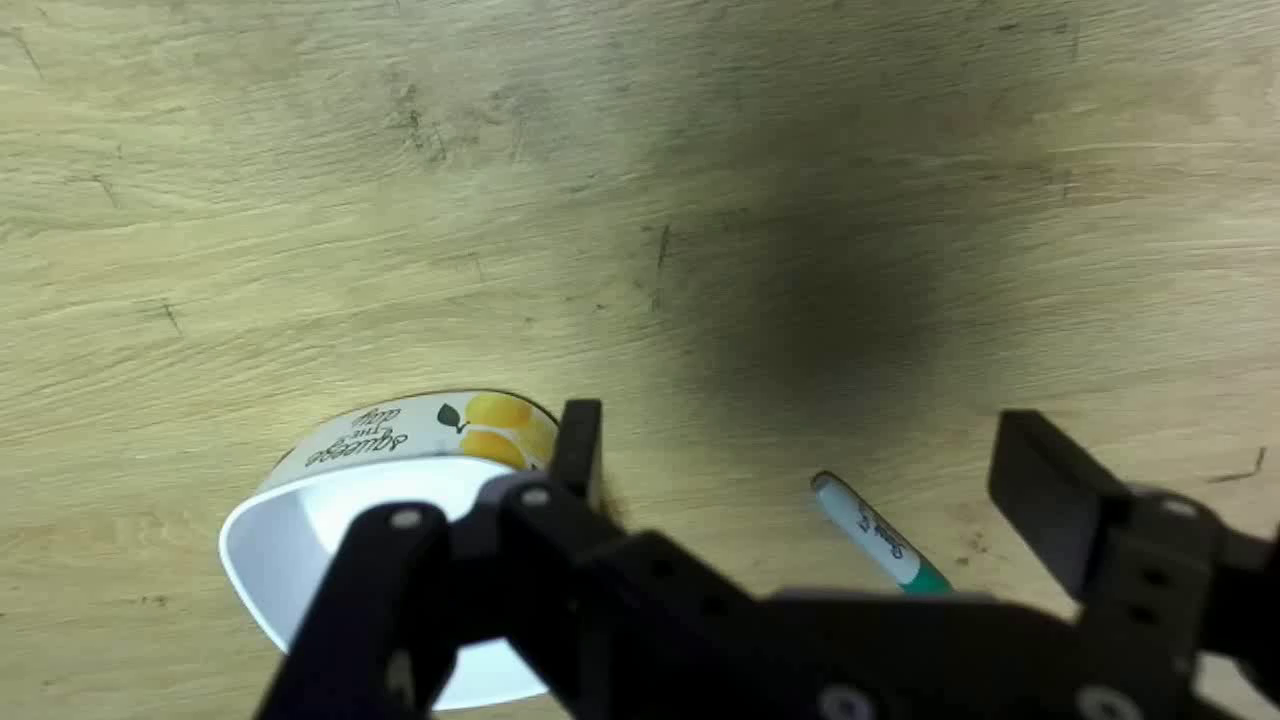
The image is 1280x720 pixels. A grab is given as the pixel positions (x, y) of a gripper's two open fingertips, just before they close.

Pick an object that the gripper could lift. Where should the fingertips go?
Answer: [[278, 404], [370, 477]]

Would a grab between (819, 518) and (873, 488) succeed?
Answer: Yes

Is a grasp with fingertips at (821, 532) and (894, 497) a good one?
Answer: Yes

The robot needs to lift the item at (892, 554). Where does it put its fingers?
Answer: [[847, 550], [904, 516]]

